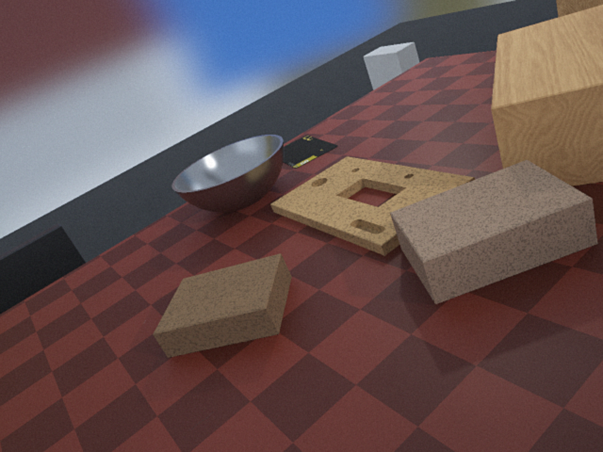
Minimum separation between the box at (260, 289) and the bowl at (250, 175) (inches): 4.4
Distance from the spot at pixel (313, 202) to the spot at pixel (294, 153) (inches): 6.5
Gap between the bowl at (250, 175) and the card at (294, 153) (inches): 0.9
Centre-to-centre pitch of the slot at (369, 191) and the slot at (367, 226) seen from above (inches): 2.1
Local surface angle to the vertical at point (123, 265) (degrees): 90
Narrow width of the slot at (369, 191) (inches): 1.2
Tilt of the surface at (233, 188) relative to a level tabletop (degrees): 69
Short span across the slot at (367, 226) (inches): 0.4
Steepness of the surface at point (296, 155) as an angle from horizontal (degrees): 0
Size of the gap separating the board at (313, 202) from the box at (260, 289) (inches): 1.9
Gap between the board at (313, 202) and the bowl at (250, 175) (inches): 0.9
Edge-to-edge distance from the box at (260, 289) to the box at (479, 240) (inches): 3.0
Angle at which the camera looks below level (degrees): 26
